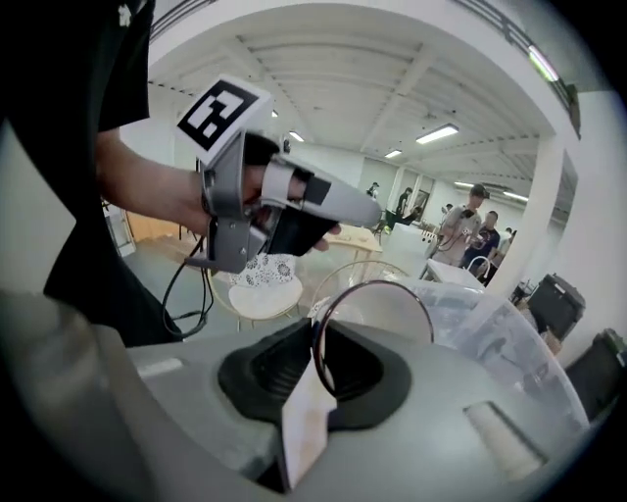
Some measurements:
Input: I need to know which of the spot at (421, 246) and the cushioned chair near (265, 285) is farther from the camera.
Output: The spot at (421, 246)
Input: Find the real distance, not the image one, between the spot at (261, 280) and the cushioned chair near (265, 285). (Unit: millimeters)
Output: 39 mm
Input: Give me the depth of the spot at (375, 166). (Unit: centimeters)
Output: 499.0 cm
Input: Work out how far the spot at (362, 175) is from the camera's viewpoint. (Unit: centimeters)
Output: 517.9 cm
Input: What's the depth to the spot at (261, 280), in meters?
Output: 0.777 m
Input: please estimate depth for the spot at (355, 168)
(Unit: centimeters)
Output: 508.7 cm
